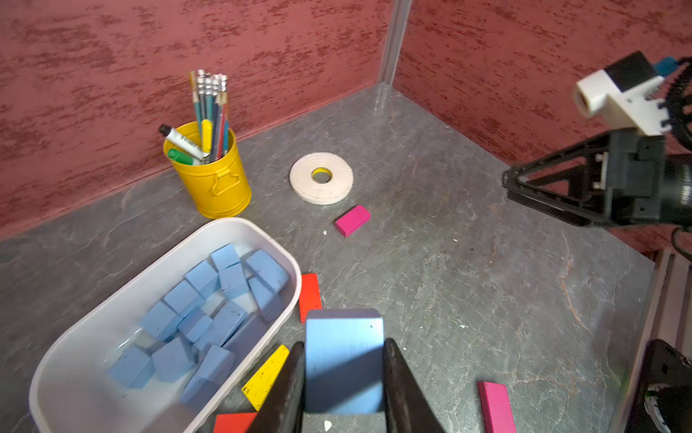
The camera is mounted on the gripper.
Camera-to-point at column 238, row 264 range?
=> 33.8 centimetres.
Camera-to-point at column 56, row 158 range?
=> 35.5 centimetres.
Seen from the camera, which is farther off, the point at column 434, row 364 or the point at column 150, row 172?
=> The point at column 150, row 172.
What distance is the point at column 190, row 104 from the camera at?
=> 43.0 centimetres.
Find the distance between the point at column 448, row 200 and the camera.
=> 48.7 centimetres.
